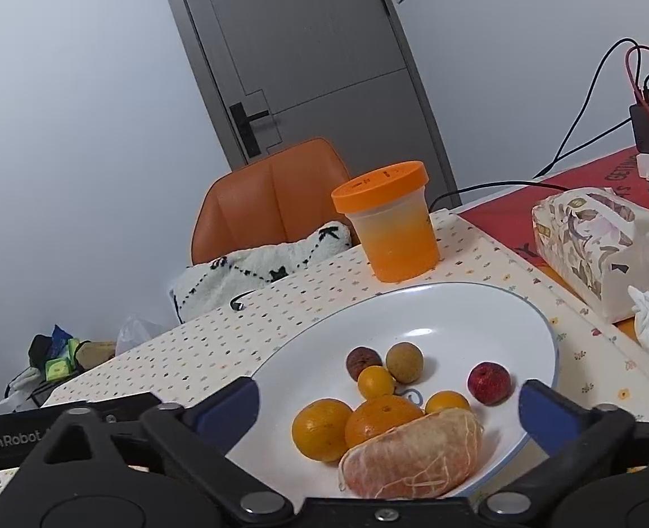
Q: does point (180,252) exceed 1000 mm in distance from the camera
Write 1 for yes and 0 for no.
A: 1
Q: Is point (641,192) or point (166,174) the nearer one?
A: Point (641,192)
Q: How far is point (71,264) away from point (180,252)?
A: 558 mm
